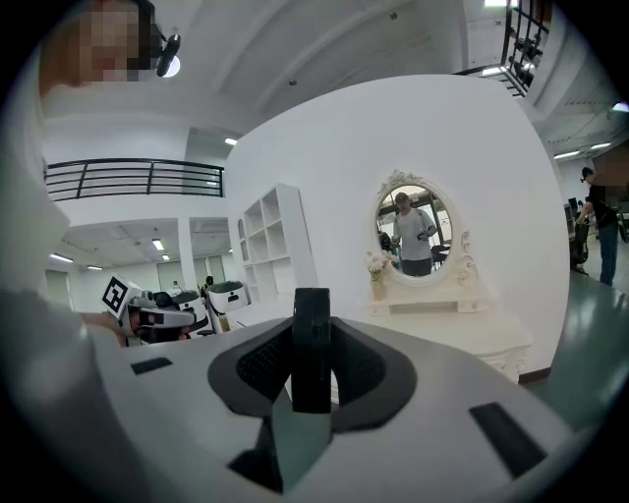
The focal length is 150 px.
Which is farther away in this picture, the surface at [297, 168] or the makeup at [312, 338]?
I'd go with the surface at [297, 168].
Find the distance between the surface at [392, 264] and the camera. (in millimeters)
That's 895 mm.
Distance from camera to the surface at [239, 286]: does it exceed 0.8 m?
yes
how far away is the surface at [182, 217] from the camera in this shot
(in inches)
Roughly 84.2 in.
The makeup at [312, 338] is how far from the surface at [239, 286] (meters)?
Close to 2.354 m.
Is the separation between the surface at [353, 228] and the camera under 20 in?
no
